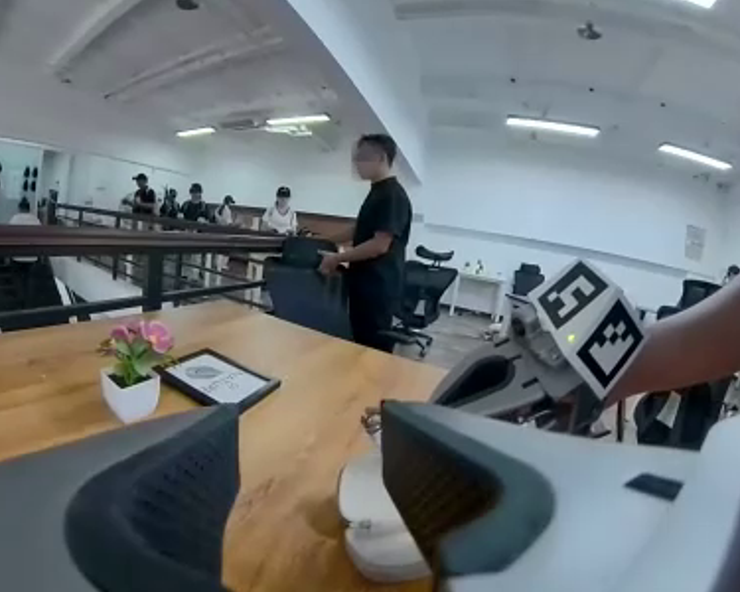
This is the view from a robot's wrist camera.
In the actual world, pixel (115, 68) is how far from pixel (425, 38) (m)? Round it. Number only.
4.81
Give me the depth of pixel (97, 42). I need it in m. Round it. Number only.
2.17
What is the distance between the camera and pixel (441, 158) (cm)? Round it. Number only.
471
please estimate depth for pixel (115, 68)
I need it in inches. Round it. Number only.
113
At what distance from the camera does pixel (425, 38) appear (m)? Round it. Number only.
2.68
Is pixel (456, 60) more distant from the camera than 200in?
No.
